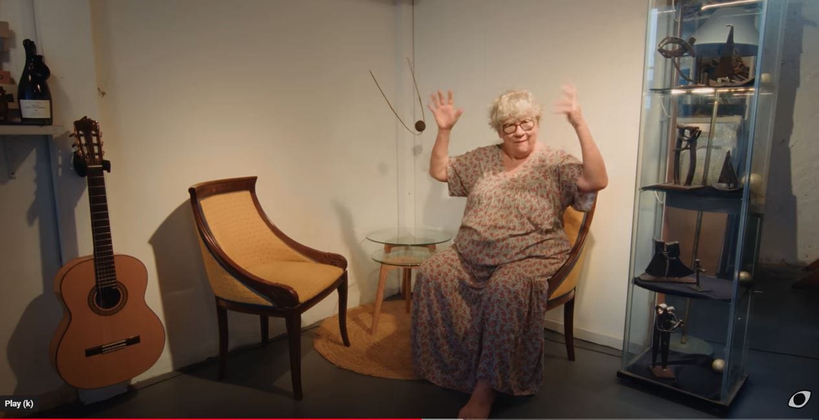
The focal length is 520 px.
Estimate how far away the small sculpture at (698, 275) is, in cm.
216.0
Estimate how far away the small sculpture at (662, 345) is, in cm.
228.1
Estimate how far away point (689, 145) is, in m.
2.13
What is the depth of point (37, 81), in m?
1.92
